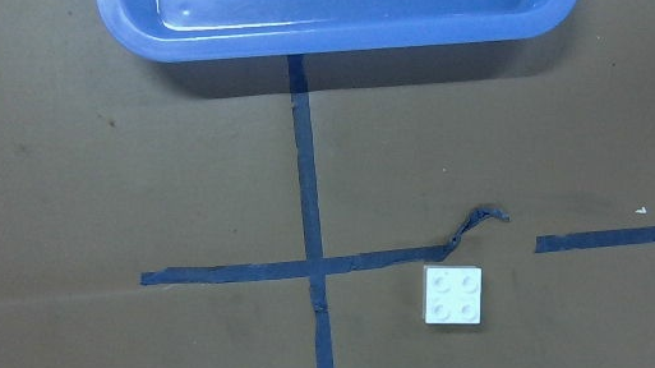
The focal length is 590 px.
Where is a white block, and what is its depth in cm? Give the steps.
Location: (452, 289)
Edges: (452, 266), (452, 323)
Size in the image = 323 - 266 = 57 px
Real size: about 3.4 cm
Depth = focal length * real size / size in the image = 590 * 3.4 / 57 = 35.2 cm
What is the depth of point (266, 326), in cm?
35.3
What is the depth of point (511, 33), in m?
0.326
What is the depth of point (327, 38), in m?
0.319
